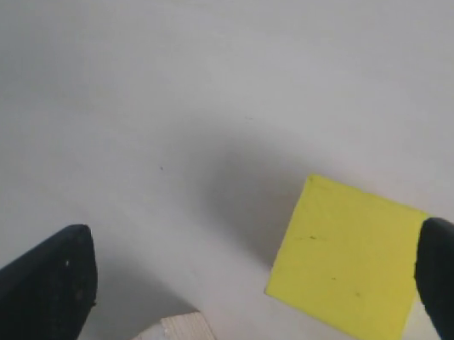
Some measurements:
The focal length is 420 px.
<question>Robot, is the bright yellow cube @ x=349, y=272 under 6 centimeters from your finger tips?
A. Yes B. No</question>
<answer>B.</answer>
